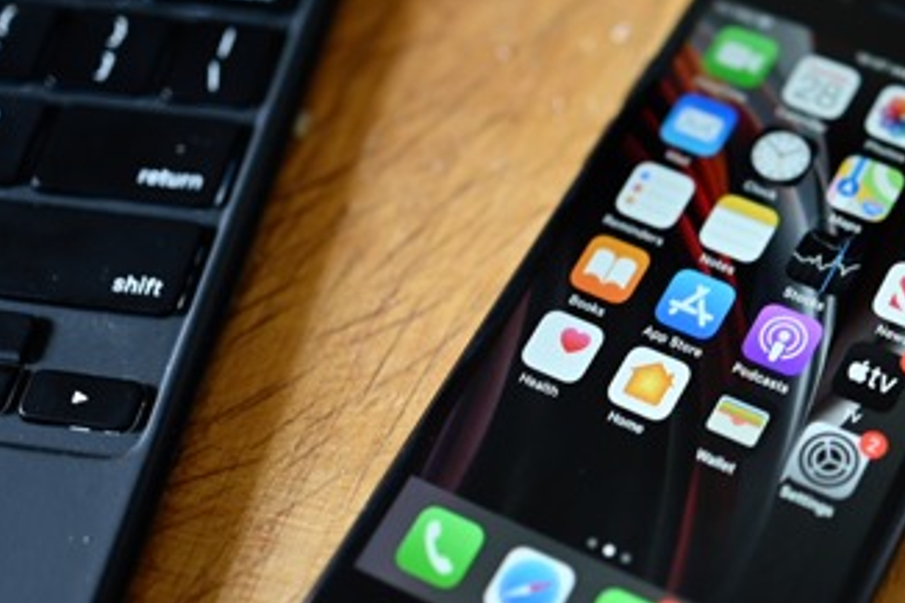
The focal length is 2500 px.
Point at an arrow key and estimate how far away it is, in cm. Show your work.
Location: (81, 401)
Endpoints: (20, 398), (140, 407)
Size in pixels = √((140 - 20)² + (407 - 398)²) = 120 px
Actual size ≈ 1.7 cm
Distance from the camera = focal length · actual size / size in pixels = 2500 · 1.7 / 120 = 35.4 cm
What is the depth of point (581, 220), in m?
0.365
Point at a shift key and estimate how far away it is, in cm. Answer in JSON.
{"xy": [68, 257], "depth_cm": 35.8}
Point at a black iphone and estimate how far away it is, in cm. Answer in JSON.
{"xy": [709, 407], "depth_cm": 34.7}
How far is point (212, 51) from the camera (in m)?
0.374
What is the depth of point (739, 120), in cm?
37.3
